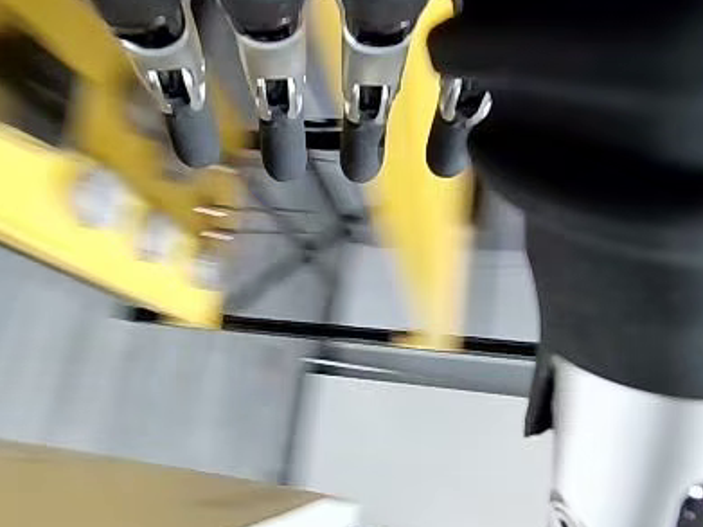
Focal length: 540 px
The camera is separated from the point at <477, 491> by 1.80 m.
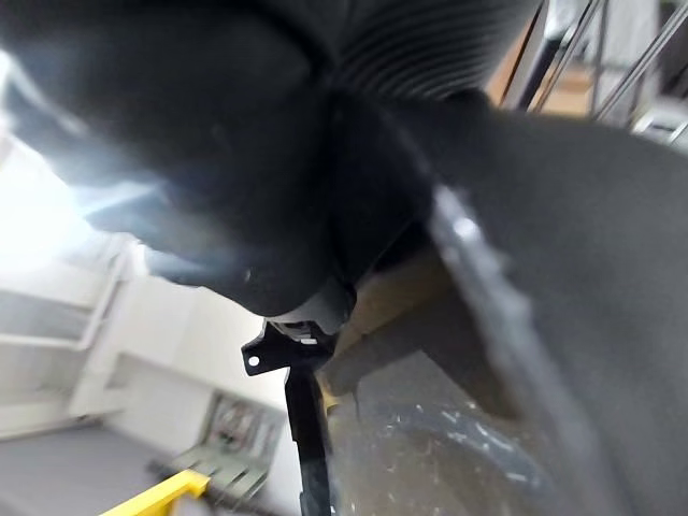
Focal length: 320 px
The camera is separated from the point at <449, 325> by 0.09 m.
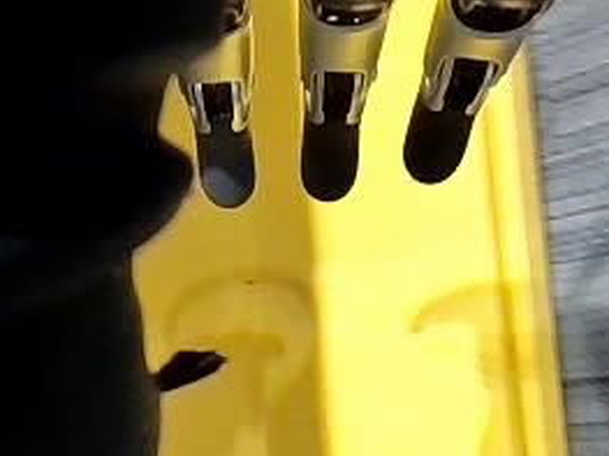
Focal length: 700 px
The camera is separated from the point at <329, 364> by 0.44 m.
